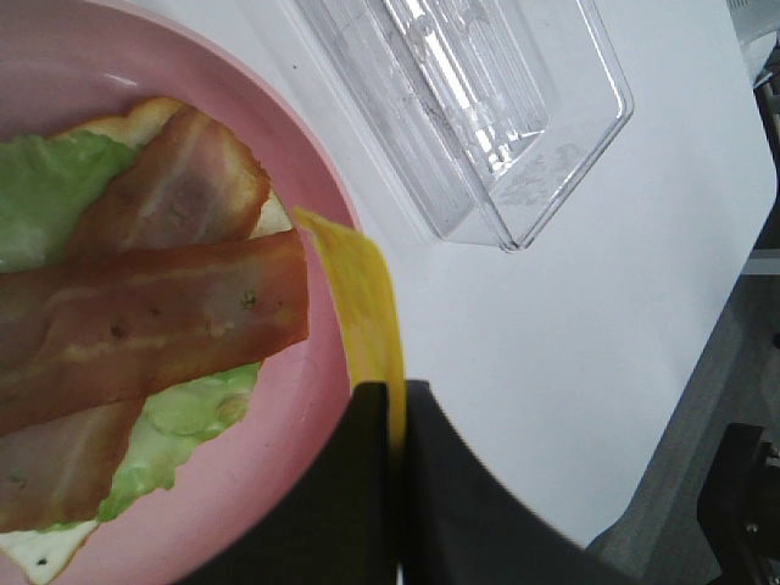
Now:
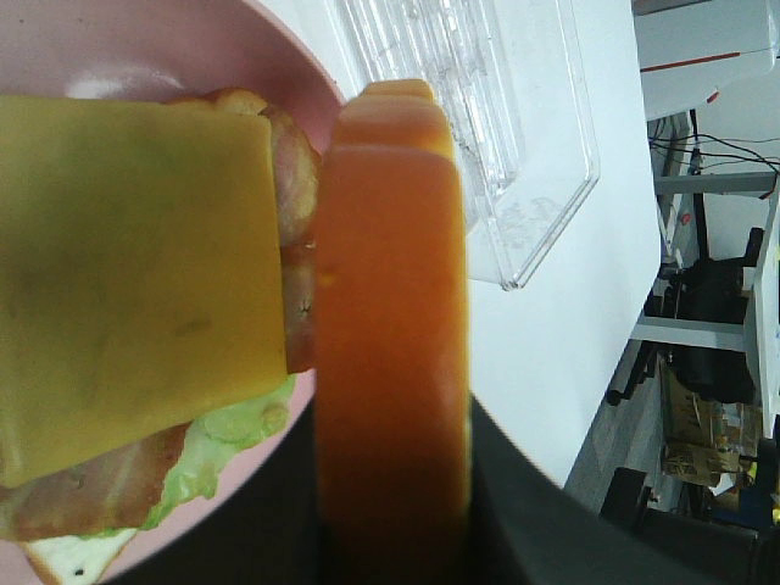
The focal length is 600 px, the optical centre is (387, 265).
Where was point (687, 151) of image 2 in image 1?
out of view
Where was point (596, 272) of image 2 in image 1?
[678, 214]
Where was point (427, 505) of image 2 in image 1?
moved
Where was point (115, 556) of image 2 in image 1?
[79, 546]
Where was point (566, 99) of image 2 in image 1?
[581, 31]
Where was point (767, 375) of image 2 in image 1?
out of view
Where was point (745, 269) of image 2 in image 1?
out of view
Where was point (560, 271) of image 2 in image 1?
[622, 220]
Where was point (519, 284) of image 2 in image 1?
[523, 244]
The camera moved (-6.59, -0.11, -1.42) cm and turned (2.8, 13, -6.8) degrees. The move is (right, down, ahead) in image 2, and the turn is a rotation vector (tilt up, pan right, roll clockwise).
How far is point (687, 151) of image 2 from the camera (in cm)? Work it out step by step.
Same point in image 1: out of view, so can't triangulate
Depth by eye ~ 328.5 cm
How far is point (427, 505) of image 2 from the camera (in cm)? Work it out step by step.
Same point in image 1: it moved, so can't triangulate
Depth by eye ~ 7.2 cm
